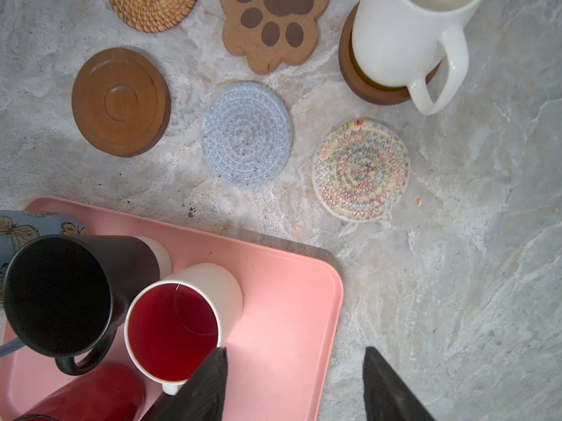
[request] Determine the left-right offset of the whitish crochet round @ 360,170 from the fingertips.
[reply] The lateral offset of the whitish crochet round @ 360,170 from the gripper fingertips is 8.3 cm to the right.
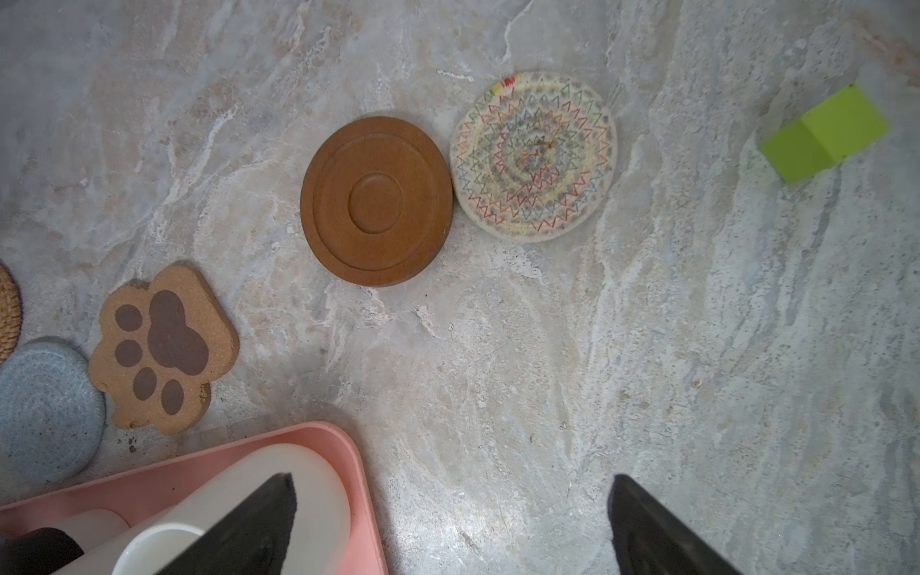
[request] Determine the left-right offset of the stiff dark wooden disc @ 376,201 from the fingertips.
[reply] The lateral offset of the stiff dark wooden disc @ 376,201 from the gripper fingertips is 4.5 cm to the left.
